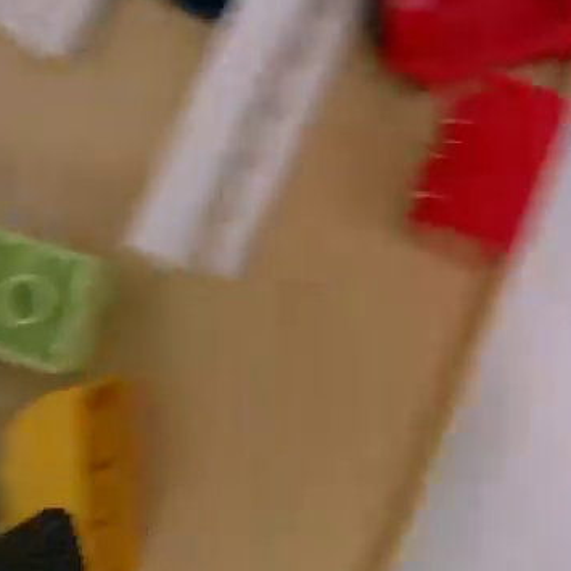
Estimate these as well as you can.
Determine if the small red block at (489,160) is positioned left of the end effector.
no

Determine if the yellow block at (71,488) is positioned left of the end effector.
yes

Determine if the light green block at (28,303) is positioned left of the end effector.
yes

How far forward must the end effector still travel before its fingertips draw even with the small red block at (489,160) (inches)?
Ignoring sideways offset, the small red block at (489,160) is ahead of the fingertips along the gripper's pointing direction by 2.0 inches.

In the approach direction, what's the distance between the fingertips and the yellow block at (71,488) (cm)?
The fingertips would draw even with the yellow block at (71,488) after a forward move of 5.3 centimetres.

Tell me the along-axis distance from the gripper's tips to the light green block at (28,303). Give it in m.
The approach depth from the fingertips to the light green block at (28,303) is about 0.084 metres.

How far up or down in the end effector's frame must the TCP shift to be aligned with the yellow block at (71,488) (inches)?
The up/down offset of the yellow block at (71,488) from the tool axis, in the gripper's own frame, is 1.5 inches down.

